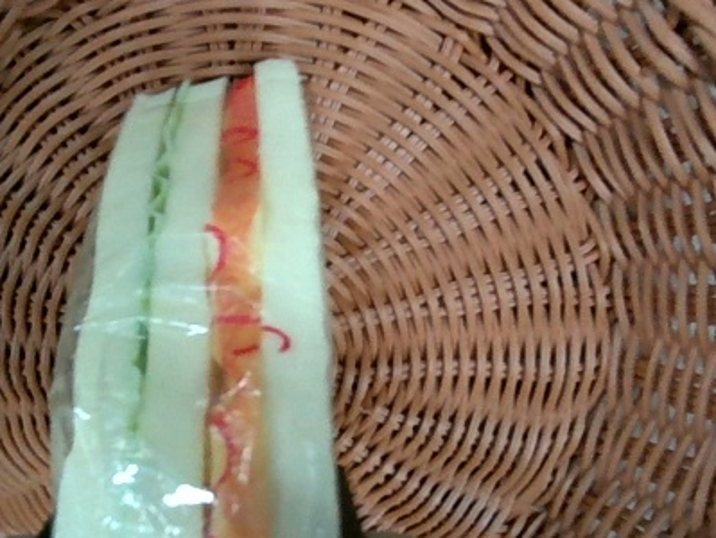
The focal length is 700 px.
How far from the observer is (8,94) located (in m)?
0.194

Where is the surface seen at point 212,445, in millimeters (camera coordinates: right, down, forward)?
(-26, 31, 121)

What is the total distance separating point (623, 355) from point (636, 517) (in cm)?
4.5

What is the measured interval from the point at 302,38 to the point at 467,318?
0.096 meters

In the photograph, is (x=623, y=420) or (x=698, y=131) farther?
(x=623, y=420)

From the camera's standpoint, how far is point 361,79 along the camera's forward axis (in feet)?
0.649

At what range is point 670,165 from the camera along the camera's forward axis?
0.183 metres

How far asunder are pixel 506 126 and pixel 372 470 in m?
0.115

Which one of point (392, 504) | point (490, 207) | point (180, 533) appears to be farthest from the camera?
point (392, 504)

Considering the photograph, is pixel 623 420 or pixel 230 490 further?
pixel 623 420

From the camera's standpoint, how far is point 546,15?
181mm

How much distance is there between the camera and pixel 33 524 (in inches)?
8.63

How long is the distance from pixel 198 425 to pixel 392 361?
0.105m

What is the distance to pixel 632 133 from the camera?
188 mm

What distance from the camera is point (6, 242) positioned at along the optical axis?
207 millimetres

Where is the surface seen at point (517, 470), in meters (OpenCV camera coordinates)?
(0.049, 0.063, 0.222)

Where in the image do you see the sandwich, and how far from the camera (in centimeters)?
[200, 422], 12.2 centimeters

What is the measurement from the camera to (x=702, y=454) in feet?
0.630
